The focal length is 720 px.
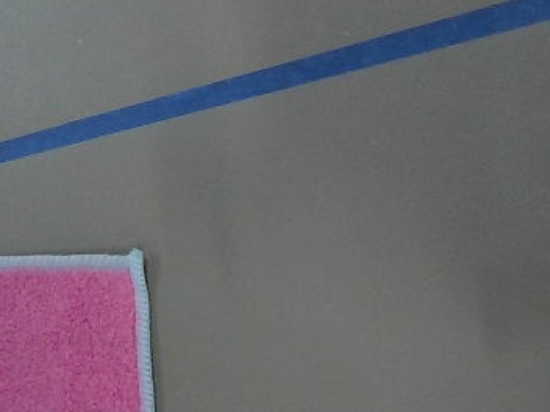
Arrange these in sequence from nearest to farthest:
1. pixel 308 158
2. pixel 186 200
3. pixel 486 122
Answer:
pixel 486 122 → pixel 308 158 → pixel 186 200

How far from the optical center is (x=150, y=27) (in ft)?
1.022

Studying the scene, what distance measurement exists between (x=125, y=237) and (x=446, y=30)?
6.34 inches

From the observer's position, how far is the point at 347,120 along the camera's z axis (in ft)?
0.898

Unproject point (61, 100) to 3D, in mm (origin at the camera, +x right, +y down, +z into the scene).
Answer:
(-98, -49, 333)

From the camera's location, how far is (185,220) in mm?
305

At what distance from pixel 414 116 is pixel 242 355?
0.118 metres

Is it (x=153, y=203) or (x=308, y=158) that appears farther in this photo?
(x=153, y=203)

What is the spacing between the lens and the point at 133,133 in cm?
31.6

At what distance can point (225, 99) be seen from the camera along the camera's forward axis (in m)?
0.296

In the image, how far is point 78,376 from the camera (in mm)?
327

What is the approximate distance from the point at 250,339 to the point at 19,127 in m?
0.153

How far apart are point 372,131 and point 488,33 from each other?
5.4 cm

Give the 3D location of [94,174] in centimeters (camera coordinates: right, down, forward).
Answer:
(-8.1, -1.4, 32.6)

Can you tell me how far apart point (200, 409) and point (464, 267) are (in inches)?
4.96

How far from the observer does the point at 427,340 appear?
26.2cm

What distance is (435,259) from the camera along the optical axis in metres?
0.260

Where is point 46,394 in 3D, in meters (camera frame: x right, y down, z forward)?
(-0.105, 0.086, 0.335)

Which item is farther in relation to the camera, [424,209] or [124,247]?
[124,247]

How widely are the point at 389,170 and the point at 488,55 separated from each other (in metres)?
0.054

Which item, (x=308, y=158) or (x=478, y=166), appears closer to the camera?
(x=478, y=166)

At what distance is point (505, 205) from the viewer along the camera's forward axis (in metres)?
0.249

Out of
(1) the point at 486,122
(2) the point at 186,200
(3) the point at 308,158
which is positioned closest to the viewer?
(1) the point at 486,122
